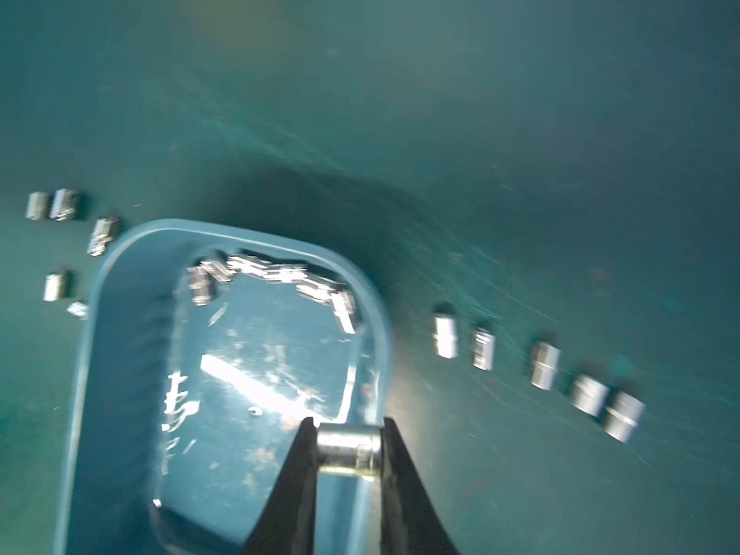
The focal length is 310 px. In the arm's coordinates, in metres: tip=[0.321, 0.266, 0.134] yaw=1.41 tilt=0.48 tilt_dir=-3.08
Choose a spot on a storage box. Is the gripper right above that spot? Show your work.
Storage box: pixel (117, 268)
Spot straight below the gripper: (334, 447)
Offset right in the picture: about -0.129 m
Offset up in the picture: about 0.050 m
Picture right, in the arm's axes = (cos(yaw), sin(yaw)) = (cos(1.41), sin(1.41)) = (0.160, 0.987)
Picture up, in the arm's axes = (-sin(yaw), cos(yaw)) = (-0.987, 0.160)
Move = offset right * picture right + offset up * picture up = -0.129 * (0.160, 0.987) + 0.050 * (-0.987, 0.160) = (-0.070, -0.119) m
Goal = tip + move = (0.321, 0.266) + (-0.070, -0.119) = (0.251, 0.147) m
Length of the move = sqrt((-0.070)^2 + (-0.119)^2) = 0.138 m
Lined up (within 0.02 m)? 0.138 >= 0.02, so no
